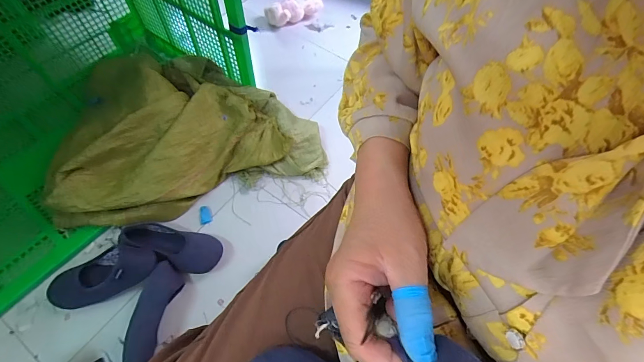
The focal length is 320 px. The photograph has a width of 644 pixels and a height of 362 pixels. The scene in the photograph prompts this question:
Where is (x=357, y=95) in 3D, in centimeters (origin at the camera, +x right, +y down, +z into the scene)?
(3.6, -8.8, 32.7)

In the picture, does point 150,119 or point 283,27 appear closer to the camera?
point 150,119

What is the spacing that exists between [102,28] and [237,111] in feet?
1.935

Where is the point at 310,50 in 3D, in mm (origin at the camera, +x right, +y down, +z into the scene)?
(-46, -509, 1246)

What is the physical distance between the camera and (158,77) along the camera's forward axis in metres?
0.882

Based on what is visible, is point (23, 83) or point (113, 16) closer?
point (23, 83)

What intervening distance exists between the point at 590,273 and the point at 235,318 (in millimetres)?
277

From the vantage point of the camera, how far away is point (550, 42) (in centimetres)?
15.6

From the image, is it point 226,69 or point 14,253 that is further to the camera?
point 226,69

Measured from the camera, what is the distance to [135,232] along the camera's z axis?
2.569ft

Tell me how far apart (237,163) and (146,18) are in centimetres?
63.3

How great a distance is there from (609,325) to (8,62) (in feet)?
4.384

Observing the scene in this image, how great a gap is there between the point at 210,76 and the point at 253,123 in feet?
0.752

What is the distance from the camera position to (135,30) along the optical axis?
1118mm

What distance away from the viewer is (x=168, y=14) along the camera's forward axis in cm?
101.0

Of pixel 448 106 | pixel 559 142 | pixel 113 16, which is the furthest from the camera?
pixel 113 16

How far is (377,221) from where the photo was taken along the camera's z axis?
218mm

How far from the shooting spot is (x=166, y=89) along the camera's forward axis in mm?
894

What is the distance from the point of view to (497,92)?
0.534 feet

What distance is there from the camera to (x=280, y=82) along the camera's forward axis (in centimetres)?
111.5

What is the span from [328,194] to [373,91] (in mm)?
619

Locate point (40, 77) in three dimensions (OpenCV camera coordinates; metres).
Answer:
(-0.866, -0.318, 0.981)

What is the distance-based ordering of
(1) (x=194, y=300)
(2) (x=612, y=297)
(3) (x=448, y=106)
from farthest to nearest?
1. (1) (x=194, y=300)
2. (3) (x=448, y=106)
3. (2) (x=612, y=297)
